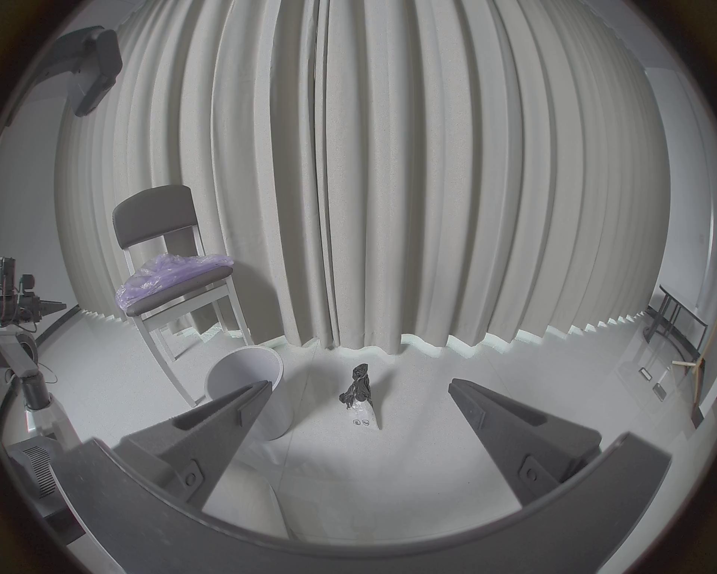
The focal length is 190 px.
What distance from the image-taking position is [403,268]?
65.9 cm

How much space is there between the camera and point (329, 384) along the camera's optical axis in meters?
0.689

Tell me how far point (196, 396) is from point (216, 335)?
1.410ft

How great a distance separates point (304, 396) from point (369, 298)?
17.55 inches

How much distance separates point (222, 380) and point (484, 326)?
40.66 inches

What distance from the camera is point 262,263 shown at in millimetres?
751

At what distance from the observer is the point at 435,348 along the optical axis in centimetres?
85.1

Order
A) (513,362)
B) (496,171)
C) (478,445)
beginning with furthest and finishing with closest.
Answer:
(513,362) > (496,171) > (478,445)

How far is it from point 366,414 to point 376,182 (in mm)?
732

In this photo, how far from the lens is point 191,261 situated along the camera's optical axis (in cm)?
57.0

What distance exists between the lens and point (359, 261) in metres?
0.674

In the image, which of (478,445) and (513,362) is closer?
(478,445)

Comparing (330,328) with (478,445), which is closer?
(478,445)

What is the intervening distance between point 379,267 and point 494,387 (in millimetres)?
667

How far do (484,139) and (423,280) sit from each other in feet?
1.839

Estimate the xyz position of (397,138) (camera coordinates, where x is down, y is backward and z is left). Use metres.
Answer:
(-0.440, -0.477, -0.112)

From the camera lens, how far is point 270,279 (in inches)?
31.35

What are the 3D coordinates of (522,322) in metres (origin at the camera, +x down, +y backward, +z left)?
(0.171, -0.775, -0.818)

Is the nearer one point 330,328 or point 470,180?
point 470,180

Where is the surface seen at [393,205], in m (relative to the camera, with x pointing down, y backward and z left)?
(-0.254, -0.564, -0.107)

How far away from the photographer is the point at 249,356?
53.6 cm

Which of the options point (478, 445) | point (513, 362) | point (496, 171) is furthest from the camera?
point (513, 362)

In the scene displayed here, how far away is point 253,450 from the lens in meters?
0.433
